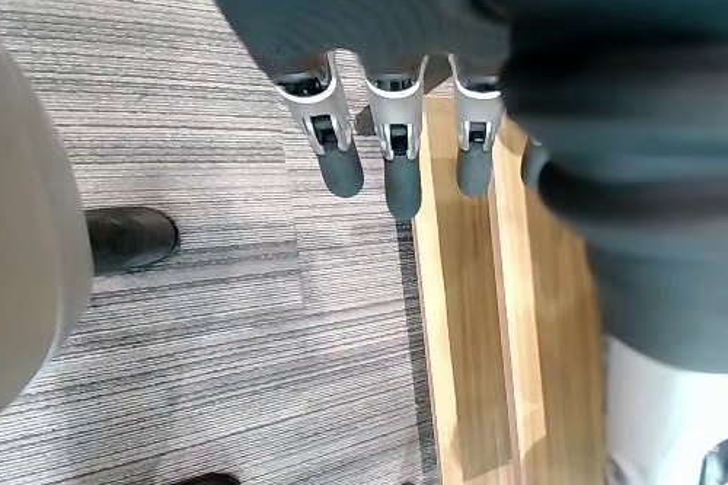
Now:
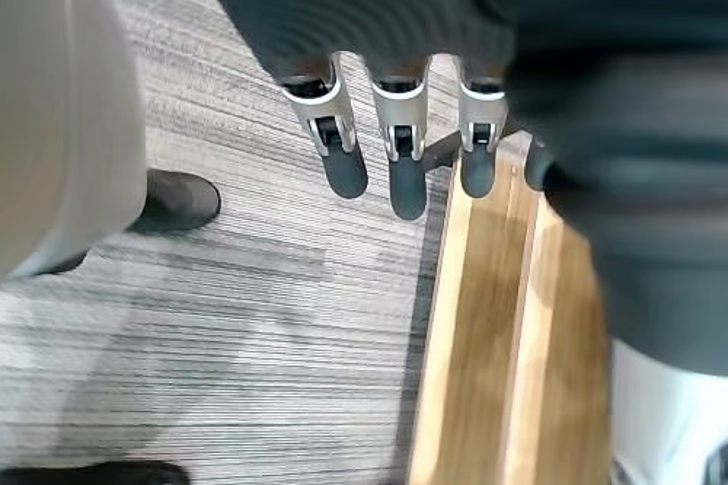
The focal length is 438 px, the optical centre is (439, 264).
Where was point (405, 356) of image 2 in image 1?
[405, 320]
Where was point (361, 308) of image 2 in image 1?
[349, 286]
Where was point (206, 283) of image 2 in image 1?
[186, 306]
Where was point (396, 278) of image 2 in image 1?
[376, 248]
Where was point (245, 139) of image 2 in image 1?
[175, 149]
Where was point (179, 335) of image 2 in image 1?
[179, 361]
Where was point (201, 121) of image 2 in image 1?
[122, 144]
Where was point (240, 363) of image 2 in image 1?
[247, 370]
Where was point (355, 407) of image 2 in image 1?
[370, 379]
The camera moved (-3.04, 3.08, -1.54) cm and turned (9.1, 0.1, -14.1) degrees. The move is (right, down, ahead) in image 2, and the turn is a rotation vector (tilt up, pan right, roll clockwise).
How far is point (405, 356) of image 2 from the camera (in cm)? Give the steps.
In image 1: (405, 320)
Lens distortion: small
Without the rotation = (405, 320) rotated by (-9.1, -0.1, 14.1) degrees = (381, 382)
Parallax in y = 382 - 356 = 26 px
Pixels from centre = 382 - 264 = 118 px
Depth = (focal length * move down - pixels from centre * move ahead) / parallax = (438 * 3.08 - 118 * (-1.54)) / 26 = (1349.04 - (-181.72)) / 26 = 1530.76 / 26 = 58.9 cm
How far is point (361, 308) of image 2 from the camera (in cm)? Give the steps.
In image 1: (349, 286)
Lens distortion: small
Without the rotation = (349, 286) rotated by (-9.1, -0.1, 14.1) degrees = (335, 333)
Parallax in x = 335 - 361 = -26 px
Pixels from centre = 335 - 439 = -104 px
Depth = (focal length * move right - pixels from centre * move ahead) / parallax = (438 * (-3.04) - (-104) * (-1.54)) / (-26) = (-1331.52 - 160.16) / (-26) = -1491.68 / (-26) = 57.4 cm
